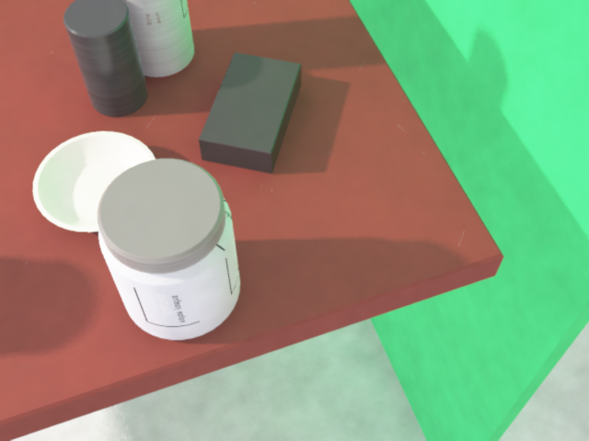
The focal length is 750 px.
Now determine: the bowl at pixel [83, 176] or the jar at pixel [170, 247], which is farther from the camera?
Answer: the bowl
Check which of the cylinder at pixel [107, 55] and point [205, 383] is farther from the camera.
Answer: point [205, 383]
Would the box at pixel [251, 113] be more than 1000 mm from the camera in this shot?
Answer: no
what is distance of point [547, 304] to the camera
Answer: roughly 662 mm
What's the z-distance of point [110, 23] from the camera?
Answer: roughly 489 mm
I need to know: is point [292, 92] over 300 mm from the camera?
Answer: yes
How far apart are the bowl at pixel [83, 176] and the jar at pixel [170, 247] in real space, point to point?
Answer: roughly 166 mm
